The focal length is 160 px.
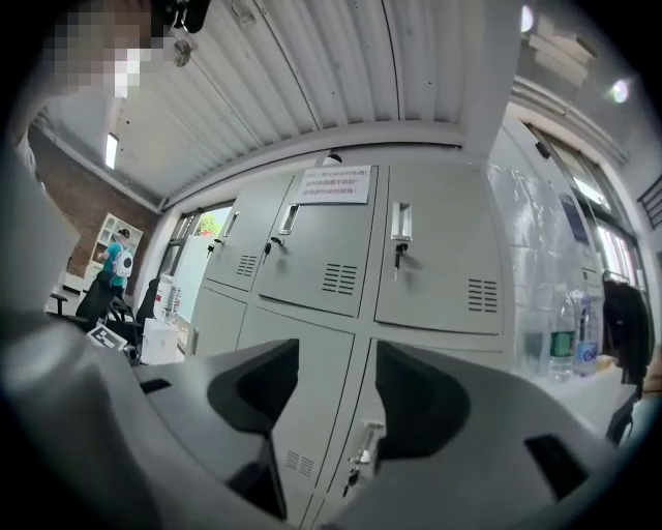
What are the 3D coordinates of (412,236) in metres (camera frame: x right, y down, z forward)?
(0.167, -0.059, 0.308)

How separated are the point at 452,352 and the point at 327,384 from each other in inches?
9.45

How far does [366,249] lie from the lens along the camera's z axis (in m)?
0.334

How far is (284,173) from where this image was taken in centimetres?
53.4

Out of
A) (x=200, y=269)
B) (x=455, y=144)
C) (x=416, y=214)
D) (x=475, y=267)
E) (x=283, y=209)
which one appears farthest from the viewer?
(x=200, y=269)

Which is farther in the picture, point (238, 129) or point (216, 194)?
point (216, 194)

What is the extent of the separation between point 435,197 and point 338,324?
0.369 m

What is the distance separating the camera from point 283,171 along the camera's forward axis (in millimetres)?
1431

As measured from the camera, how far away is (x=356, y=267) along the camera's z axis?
32.7 cm

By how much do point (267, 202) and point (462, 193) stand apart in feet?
1.931

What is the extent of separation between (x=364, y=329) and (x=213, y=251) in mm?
596

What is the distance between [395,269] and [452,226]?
16.6 cm

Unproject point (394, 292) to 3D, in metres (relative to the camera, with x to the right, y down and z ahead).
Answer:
(0.117, 0.053, 0.284)

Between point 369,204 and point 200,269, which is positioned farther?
point 200,269

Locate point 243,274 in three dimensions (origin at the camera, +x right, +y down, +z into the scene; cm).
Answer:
(-26.2, 3.1, 42.1)

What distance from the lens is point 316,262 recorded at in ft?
1.165

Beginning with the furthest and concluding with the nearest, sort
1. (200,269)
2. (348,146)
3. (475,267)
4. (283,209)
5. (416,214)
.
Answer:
1. (200,269)
2. (348,146)
3. (283,209)
4. (416,214)
5. (475,267)

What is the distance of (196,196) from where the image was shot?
2.034m

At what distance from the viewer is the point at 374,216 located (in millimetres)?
355

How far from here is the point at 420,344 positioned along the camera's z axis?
0.240 metres

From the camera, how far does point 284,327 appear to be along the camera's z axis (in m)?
0.328

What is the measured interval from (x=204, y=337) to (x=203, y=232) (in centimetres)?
267.0
